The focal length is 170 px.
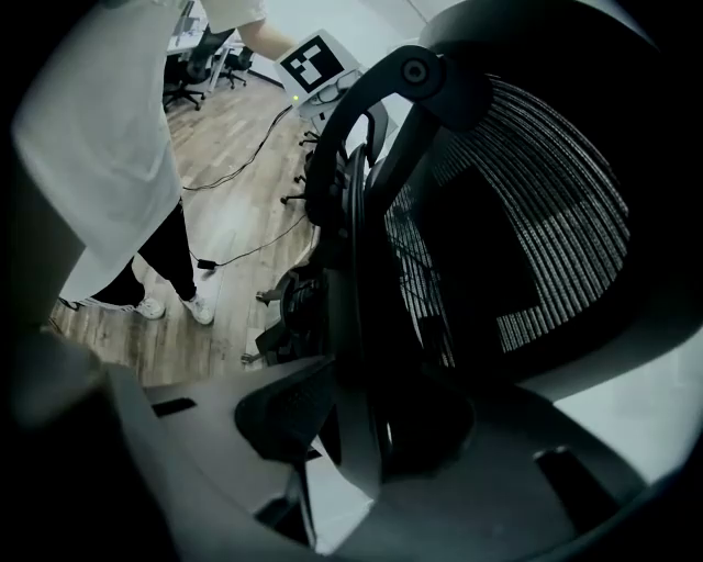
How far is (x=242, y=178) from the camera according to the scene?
0.989m

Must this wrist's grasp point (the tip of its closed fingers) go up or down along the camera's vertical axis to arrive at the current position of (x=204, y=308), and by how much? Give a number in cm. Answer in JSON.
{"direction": "down", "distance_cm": 9.1}

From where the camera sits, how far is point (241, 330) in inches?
28.27

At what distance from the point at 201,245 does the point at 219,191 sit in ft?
1.403

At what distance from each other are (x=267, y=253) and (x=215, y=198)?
0.515 m

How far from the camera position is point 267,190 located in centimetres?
110.6

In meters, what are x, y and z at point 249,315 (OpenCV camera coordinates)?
(-0.536, 0.194, 0.772)

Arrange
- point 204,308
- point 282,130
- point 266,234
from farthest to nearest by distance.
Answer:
point 282,130 → point 266,234 → point 204,308

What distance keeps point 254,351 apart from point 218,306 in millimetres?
288

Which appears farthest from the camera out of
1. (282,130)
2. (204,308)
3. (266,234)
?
(282,130)

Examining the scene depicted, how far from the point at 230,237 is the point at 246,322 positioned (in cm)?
49.7

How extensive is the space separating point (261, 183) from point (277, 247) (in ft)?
1.909

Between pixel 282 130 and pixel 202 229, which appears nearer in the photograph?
pixel 202 229

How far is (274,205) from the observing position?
110.0 cm

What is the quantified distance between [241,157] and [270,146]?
42.5 centimetres

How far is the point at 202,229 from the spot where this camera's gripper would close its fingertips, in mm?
1086

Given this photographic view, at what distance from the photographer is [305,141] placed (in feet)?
5.434

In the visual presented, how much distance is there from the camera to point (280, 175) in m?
1.249

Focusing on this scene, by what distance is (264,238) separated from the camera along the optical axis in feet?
3.174

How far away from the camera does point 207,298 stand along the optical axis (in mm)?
656

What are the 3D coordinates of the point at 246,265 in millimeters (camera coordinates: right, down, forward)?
(-601, -75, 844)

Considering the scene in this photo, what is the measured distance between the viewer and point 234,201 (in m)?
0.902

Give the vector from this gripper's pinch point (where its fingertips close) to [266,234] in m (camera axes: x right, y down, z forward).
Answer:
(-0.555, -0.339, 0.881)

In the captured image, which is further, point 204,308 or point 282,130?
point 282,130

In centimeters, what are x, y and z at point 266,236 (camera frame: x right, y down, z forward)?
(-55.9, -27.0, 98.3)
